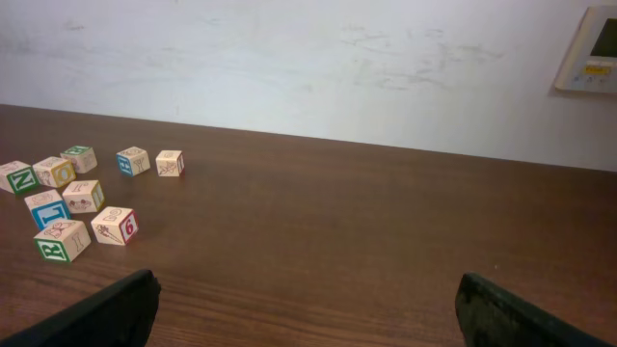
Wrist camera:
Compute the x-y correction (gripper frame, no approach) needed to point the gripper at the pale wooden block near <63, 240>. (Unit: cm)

23.7 cm left; 11.4 cm down.

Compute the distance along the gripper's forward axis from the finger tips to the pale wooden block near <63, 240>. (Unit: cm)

17.2 cm.

